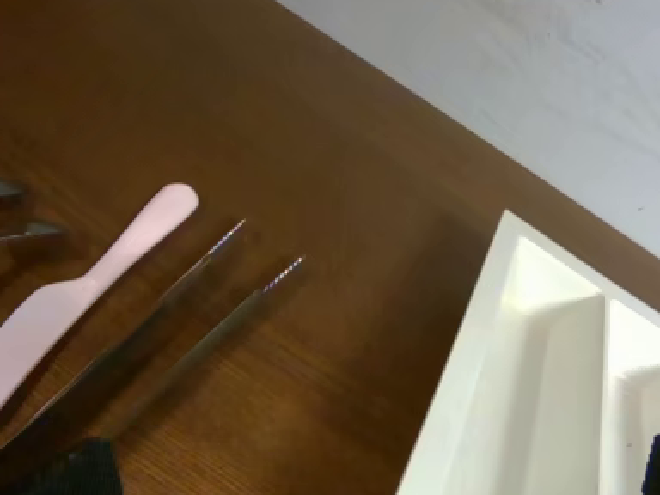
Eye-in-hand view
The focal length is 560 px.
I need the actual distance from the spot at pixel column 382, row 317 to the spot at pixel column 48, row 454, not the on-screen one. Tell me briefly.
That's roughly 188 mm.
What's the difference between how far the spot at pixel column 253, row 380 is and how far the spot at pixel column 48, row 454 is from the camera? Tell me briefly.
I'd say 57 mm.
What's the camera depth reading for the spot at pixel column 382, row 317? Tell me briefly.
That's 340 mm.
